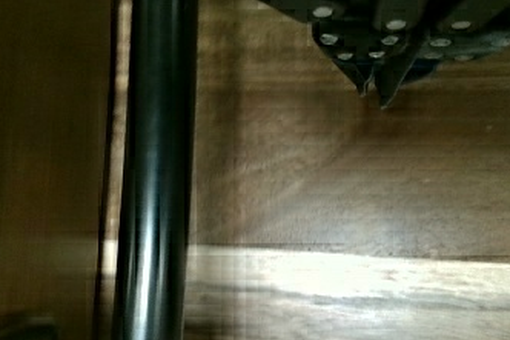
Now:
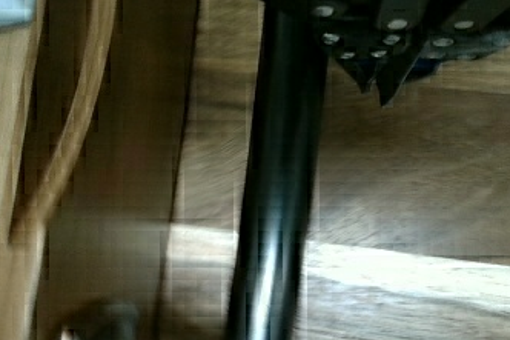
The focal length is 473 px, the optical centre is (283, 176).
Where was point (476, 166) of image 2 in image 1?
[286, 161]
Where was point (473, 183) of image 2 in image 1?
[284, 177]
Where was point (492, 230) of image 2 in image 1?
[304, 219]
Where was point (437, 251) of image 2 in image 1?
[255, 245]
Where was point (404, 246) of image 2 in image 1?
[226, 244]
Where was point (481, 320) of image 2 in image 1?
[300, 306]
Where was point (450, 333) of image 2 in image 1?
[273, 321]
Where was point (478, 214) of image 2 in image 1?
[290, 206]
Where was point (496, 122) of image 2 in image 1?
[301, 116]
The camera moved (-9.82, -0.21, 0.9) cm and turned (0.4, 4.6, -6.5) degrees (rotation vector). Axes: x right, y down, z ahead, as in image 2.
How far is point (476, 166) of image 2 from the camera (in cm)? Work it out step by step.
In image 1: (286, 161)
Lens distortion: small
Without the rotation = (286, 161) rotated by (-0.4, -4.6, 6.5) degrees = (250, 163)
Disparity in x = 250 - 476 = -226 px
Pixels from centre = 250 - 283 = -33 px
Depth = (focal length * move right - pixels from centre * move ahead) / disparity = (473 * (-9.82) - (-33) * 0.9) / (-226) = (-4644.86 - (-29.7)) / (-226) = -4615.16 / (-226) = 20.4 cm
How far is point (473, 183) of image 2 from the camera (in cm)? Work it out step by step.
In image 1: (284, 177)
Lens distortion: small
Without the rotation = (284, 177) rotated by (-0.4, -4.6, 6.5) degrees = (246, 178)
Disparity in x = 246 - 473 = -227 px
Pixels from centre = 246 - 283 = -37 px
Depth = (focal length * move right - pixels from centre * move ahead) / disparity = (473 * (-9.82) - (-37) * 0.9) / (-227) = (-4644.86 - (-33.3)) / (-227) = -4611.56 / (-227) = 20.3 cm
